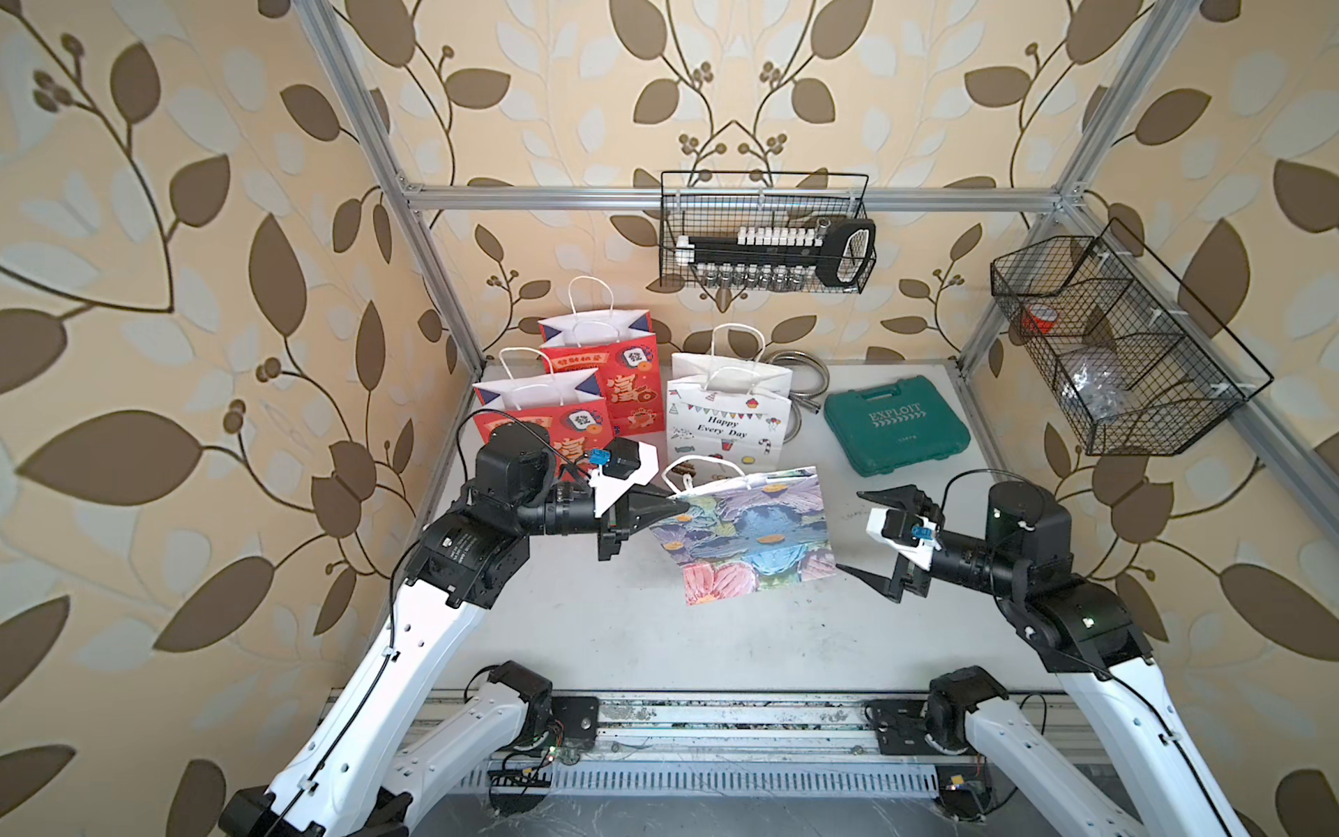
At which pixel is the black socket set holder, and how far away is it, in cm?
(833, 252), 84.9 cm
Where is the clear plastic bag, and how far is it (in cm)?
(1101, 390), 72.0 cm
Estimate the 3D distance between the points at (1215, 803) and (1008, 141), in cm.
90.3
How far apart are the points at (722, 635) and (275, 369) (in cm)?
75.3
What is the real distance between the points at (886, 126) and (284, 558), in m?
1.116
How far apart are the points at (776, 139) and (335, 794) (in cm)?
97.8
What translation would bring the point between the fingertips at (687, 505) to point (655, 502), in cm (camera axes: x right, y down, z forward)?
-3.4, -0.9, -3.1
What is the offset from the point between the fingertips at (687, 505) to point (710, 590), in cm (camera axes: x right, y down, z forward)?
3.1, 13.7, 11.6
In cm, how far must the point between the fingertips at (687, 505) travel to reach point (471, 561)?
23.2
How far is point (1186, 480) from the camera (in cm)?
71.8
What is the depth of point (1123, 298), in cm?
77.3
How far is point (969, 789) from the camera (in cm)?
73.0
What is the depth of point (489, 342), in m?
1.236
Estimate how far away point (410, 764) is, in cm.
49.8
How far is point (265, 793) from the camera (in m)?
0.383
